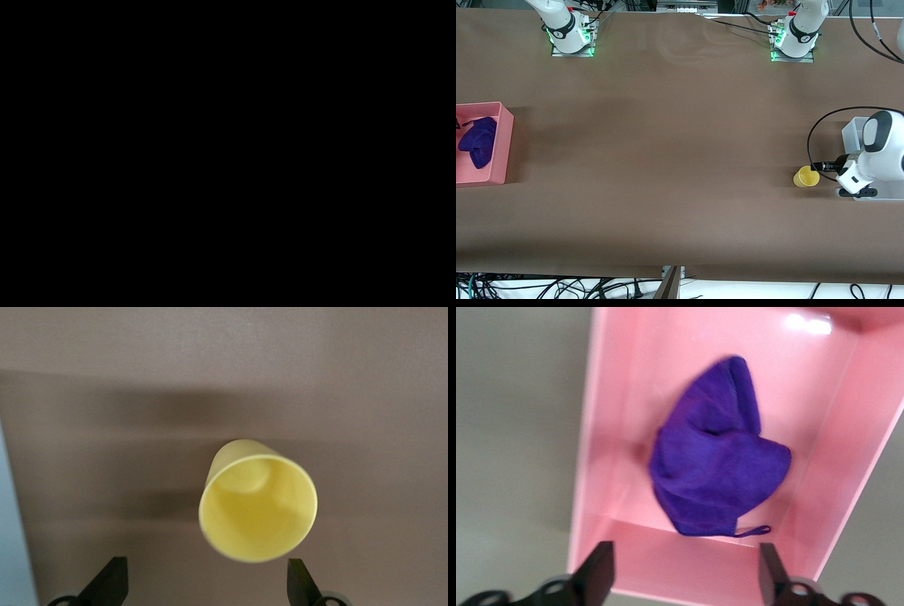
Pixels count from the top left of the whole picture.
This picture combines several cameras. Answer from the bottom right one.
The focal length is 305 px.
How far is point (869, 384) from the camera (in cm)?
28.2
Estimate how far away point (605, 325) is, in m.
0.216
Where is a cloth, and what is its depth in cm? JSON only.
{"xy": [712, 461], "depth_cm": 30.0}
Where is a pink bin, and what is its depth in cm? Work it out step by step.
Location: (589, 411)
Endpoints: (584, 402), (880, 455)
Apparent size = sqrt((880 - 584)^2 + (455 - 402)^2) = 301 px
Real size: about 24.6 cm
Depth = focal length * real size / apparent size = 305 * 24.6 / 301 = 24.9 cm
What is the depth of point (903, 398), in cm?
23.7
